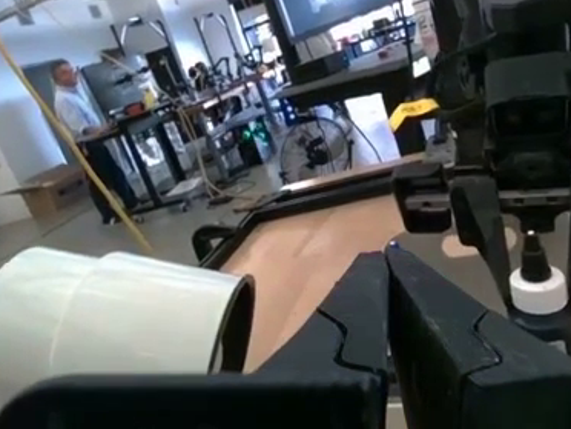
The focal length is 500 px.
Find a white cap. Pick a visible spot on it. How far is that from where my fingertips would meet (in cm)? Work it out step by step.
Where the fingertips would meet: at (379, 263), depth ≈ 11.0 cm
White cap: at (539, 299), depth ≈ 24.9 cm
Ahead = object depth − fingertip depth = 24.9 − 11.0 = 13.9 cm
Right of the fingertips ≈ 9.3 cm
Down from the fingertips ≈ 4.2 cm
Total distance = √(ahead² + right² + down²) = √(13.9² + 9.3² + 4.2²) = 17.2 cm
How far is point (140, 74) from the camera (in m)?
4.606
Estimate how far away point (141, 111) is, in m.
4.389
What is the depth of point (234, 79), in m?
5.060
